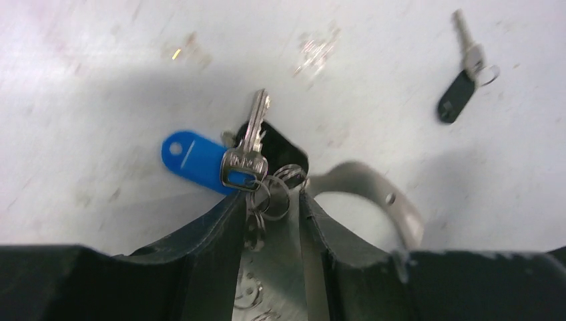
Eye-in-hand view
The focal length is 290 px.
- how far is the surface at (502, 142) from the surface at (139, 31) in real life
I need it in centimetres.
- around 30 cm
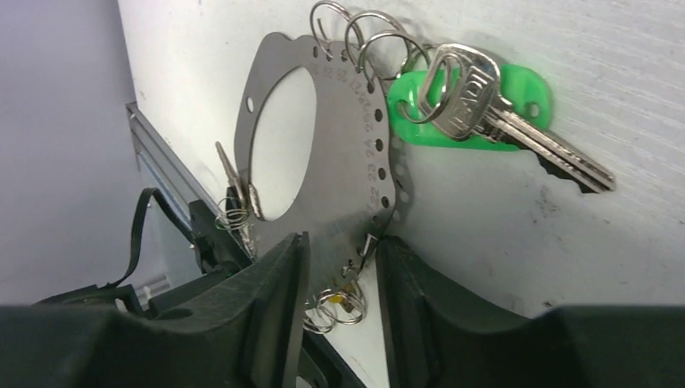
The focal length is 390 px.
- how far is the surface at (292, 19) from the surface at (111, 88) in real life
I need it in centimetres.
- around 35 cm
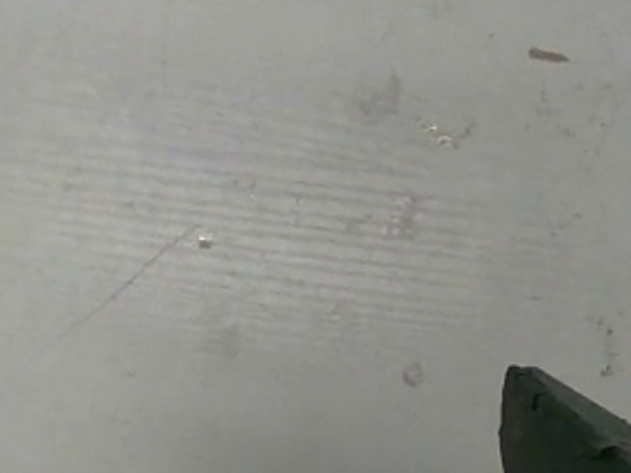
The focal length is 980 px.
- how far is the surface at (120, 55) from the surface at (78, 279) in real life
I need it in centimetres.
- around 7 cm
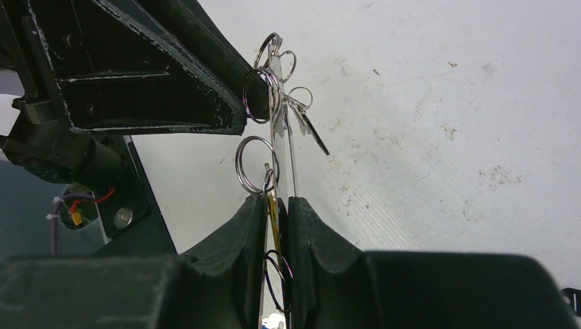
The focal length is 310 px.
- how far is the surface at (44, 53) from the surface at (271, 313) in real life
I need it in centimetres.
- around 30 cm
